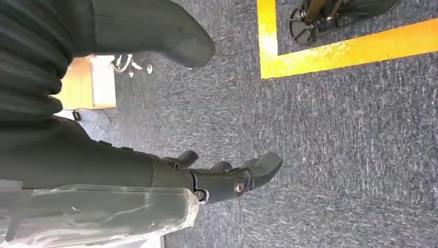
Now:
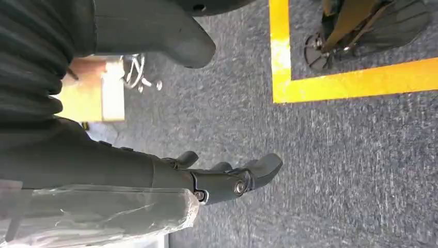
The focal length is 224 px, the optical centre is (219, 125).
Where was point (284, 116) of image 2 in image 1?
[272, 91]
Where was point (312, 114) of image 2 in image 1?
[298, 87]
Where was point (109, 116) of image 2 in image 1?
[100, 103]
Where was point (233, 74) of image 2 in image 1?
[222, 53]
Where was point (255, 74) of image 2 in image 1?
[243, 51]
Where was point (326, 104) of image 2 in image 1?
[311, 77]
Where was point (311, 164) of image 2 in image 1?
[297, 136]
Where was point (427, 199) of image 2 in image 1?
[403, 160]
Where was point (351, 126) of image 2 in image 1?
[335, 96]
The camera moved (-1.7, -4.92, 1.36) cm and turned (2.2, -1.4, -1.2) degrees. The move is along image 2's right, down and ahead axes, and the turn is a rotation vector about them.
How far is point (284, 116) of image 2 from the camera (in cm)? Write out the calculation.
Match in image 1: (272, 91)
Lens distortion: small
Corrected for the turn = (272, 91) rotated by (-2.2, 1.4, 1.2) degrees = (278, 101)
Shift in y = 101 − 116 = -15 px
Pixels from centre = 101 − 125 = -24 px
Depth = (focal length × move down − pixels from centre × move ahead) ÷ shift = (224 × (-4.92) − (-24) × 1.36) ÷ (-15) = (-1102.08 − (-32.64)) ÷ (-15) = -1069.44 ÷ (-15) = 71.3 cm
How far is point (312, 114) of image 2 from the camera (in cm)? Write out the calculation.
Match in image 1: (298, 87)
Lens distortion: small
Corrected for the turn = (298, 87) rotated by (-2.2, 1.4, 1.2) degrees = (304, 97)
Shift in y = 97 − 114 = -17 px
Pixels from centre = 97 − 125 = -28 px
Depth = (focal length × move down − pixels from centre × move ahead) ÷ shift = (224 × (-4.92) − (-28) × 1.36) ÷ (-17) = (-1102.08 − (-38.08)) ÷ (-17) = -1064 ÷ (-17) = 62.6 cm
